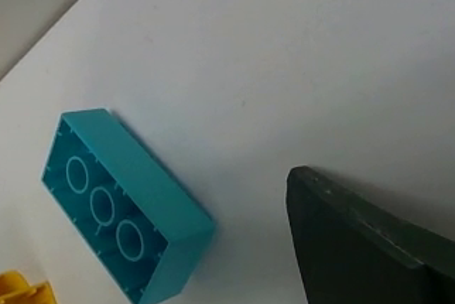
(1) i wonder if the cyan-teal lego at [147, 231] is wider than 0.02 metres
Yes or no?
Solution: Yes
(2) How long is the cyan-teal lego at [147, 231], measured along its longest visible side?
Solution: About 0.069 metres
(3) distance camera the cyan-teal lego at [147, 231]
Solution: About 0.171 metres
